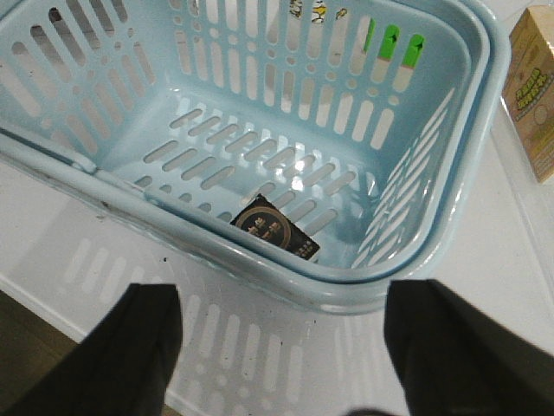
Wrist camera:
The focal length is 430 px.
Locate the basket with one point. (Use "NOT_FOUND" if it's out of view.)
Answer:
(407, 260)
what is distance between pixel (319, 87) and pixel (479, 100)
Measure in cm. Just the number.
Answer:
16.4
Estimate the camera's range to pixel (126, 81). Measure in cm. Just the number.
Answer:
40.7
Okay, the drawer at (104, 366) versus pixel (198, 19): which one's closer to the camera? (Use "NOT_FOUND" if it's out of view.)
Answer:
NOT_FOUND
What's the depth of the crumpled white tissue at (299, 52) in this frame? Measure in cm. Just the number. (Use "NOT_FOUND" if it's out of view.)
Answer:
NOT_FOUND
